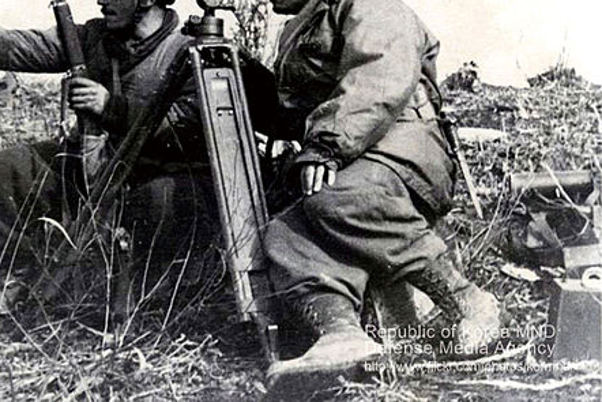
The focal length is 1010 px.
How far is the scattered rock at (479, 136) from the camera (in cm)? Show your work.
Endpoints: (457, 135), (507, 135)
True size ≈ 24.2 cm
Apparent size = 507 - 457 = 50 px
Distance from the camera = focal length × true size / apparent size = 1010 × 24.2 / 50 = 488.8 cm
